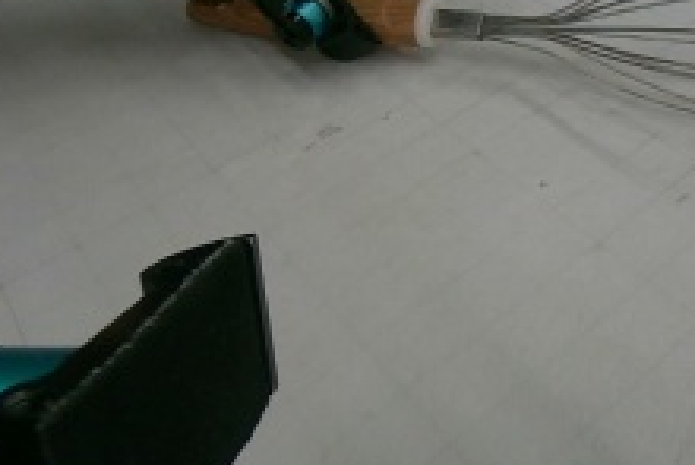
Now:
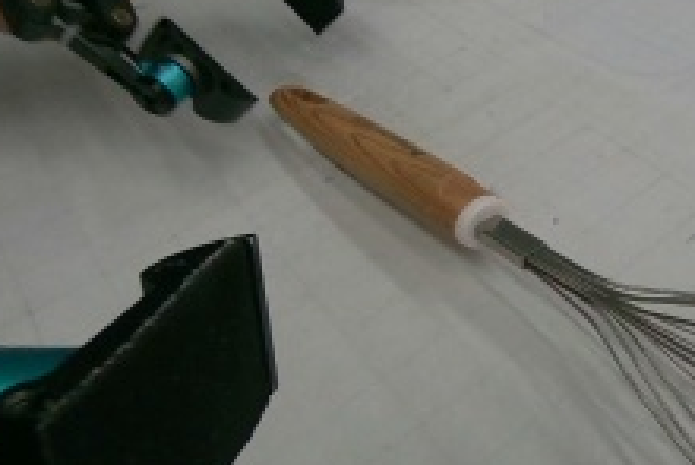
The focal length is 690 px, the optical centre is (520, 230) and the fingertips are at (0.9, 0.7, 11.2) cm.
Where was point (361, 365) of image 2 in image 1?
[344, 333]
